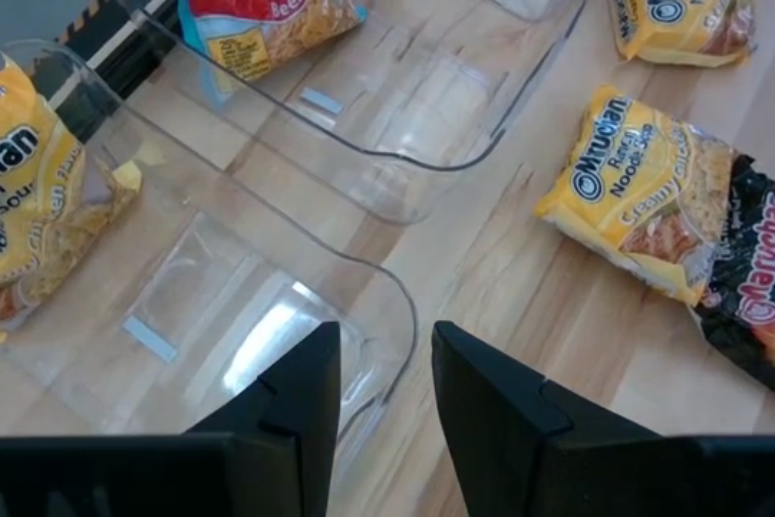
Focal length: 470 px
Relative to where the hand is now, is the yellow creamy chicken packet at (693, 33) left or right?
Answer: Going by the photo, right.
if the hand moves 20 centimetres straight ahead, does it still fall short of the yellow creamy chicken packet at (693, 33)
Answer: yep
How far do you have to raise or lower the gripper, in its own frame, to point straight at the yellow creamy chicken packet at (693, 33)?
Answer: It's 10.1 centimetres up in the gripper's frame.
